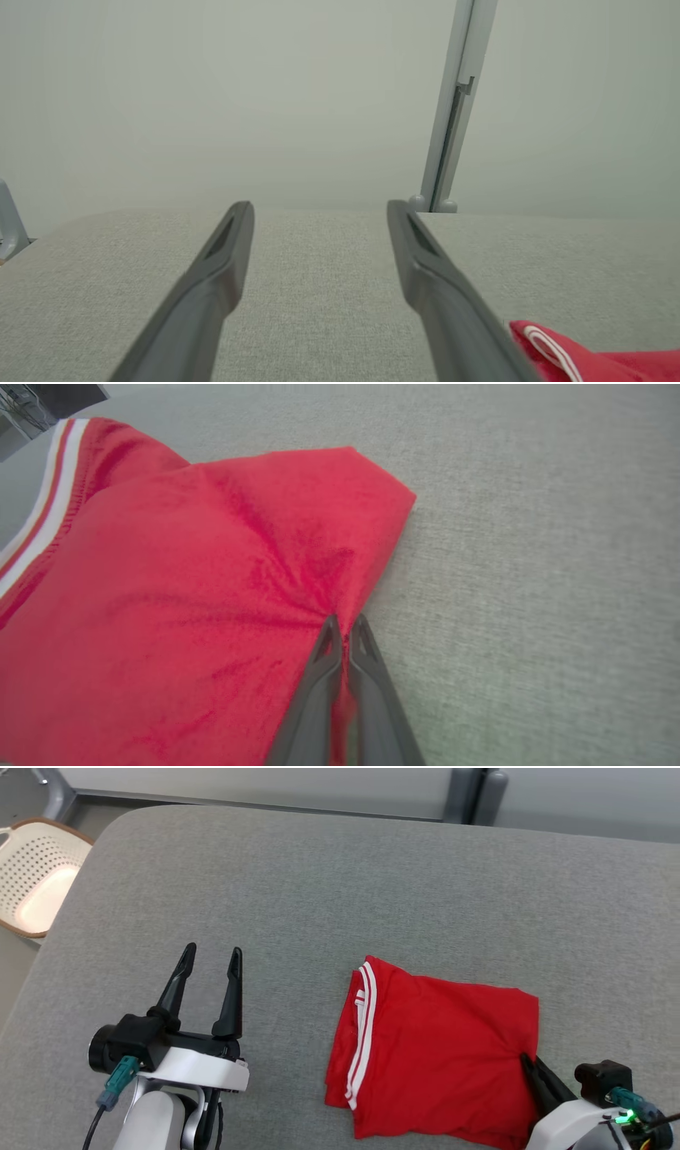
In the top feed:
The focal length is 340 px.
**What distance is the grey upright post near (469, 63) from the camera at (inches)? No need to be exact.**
It's 25 in away.

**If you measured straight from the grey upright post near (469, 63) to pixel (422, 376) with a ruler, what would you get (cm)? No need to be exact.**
Roughly 59 cm.

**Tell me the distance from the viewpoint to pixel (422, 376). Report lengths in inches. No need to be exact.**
Roughly 9 in from the viewpoint.

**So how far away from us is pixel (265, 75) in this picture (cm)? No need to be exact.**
Approximately 65 cm.

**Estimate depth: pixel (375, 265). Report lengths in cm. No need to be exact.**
I'd estimate 33 cm.

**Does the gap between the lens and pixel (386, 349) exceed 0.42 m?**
No

